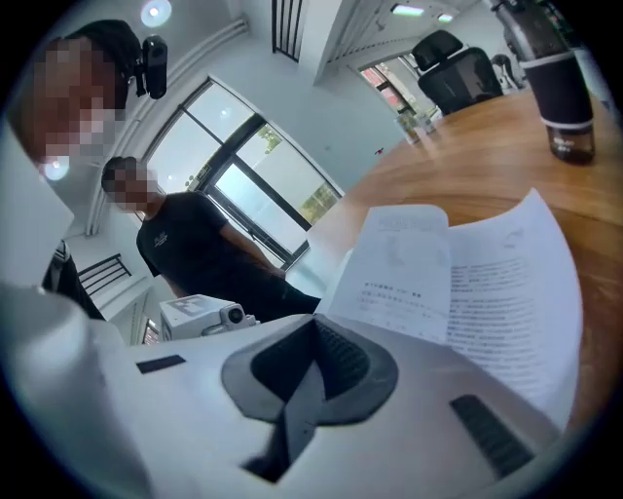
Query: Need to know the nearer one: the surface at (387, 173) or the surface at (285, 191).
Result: surface at (387, 173)
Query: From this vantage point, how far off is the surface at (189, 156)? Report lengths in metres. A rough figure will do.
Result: 2.3
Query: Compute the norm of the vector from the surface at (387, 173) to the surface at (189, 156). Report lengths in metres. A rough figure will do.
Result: 3.8
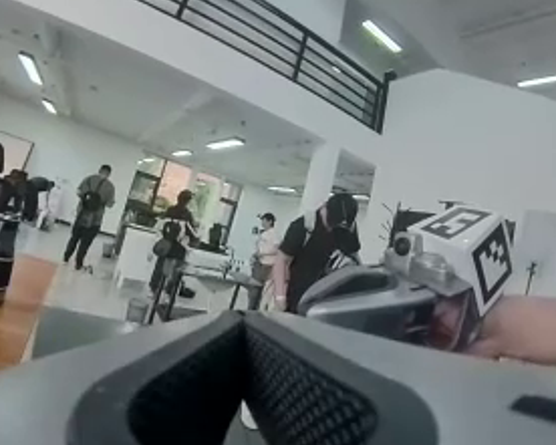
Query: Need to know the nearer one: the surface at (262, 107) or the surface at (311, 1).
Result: surface at (262, 107)
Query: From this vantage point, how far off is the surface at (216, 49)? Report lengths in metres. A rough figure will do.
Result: 2.6
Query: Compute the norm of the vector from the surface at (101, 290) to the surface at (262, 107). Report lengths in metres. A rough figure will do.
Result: 3.2
